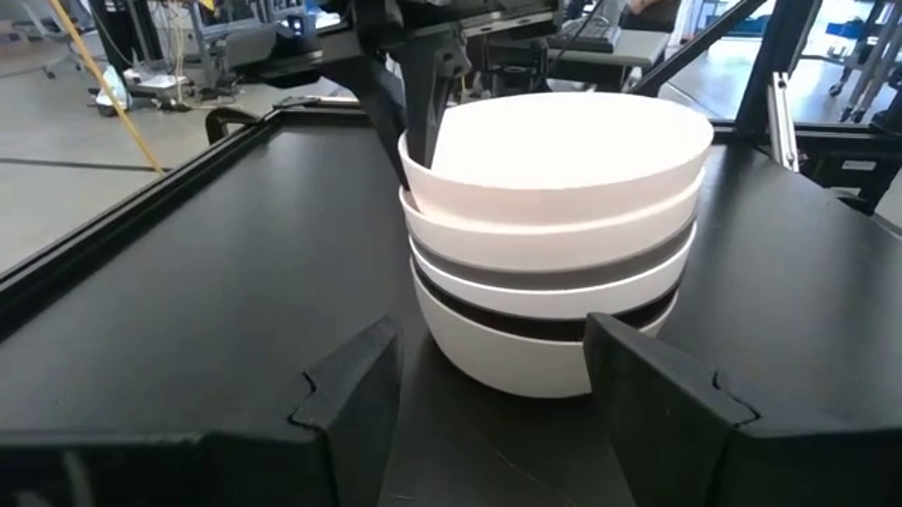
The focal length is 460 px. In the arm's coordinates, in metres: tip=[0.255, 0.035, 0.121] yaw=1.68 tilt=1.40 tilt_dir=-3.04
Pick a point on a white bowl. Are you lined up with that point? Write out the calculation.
White bowl: at (540, 135)
Where the gripper would land if it went straight down: below the picture
Error right in the picture ≈ 0.046 m
Error up in the picture ≈ 0.218 m
Picture right, in the arm's axes = (cos(yaw), sin(yaw)) = (cos(1.68), sin(1.68)) = (-0.109, 0.994)
Picture up, in the arm's axes = (-sin(yaw), cos(yaw)) = (-0.994, -0.109)
Move = error right · picture right + error up · picture up = 0.046 · (-0.109, 0.994) + 0.218 · (-0.994, -0.109) = (-0.222, 0.022) m
New position = tip + move = (0.255, 0.035) + (-0.222, 0.022) = (0.033, 0.057) m
Distance to move = √((-0.222)² + 0.022²) = 0.223 m
Lined up (within 0.02 m)? 0.223 ≥ 0.02, so no
